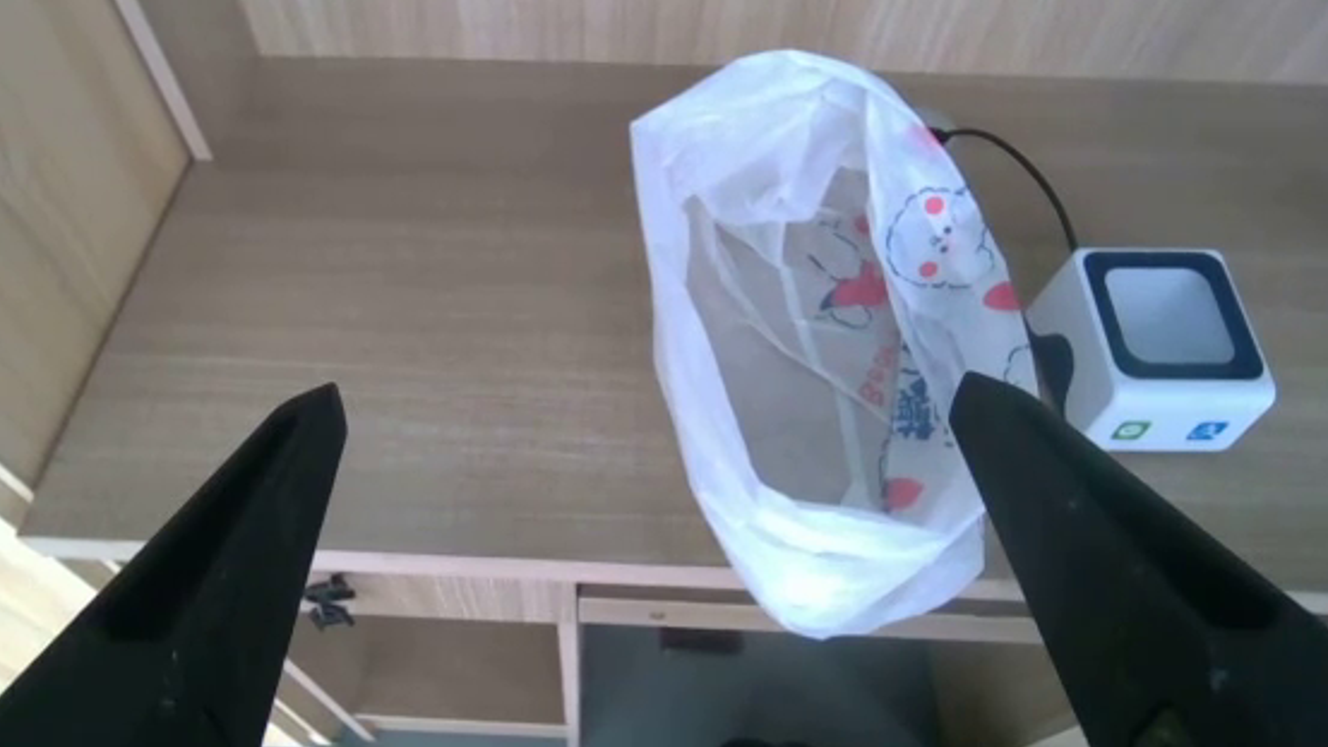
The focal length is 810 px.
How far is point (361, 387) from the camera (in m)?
0.51
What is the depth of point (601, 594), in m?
0.54
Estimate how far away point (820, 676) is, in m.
1.12
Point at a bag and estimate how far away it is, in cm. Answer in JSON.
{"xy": [836, 301], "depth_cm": 54.5}
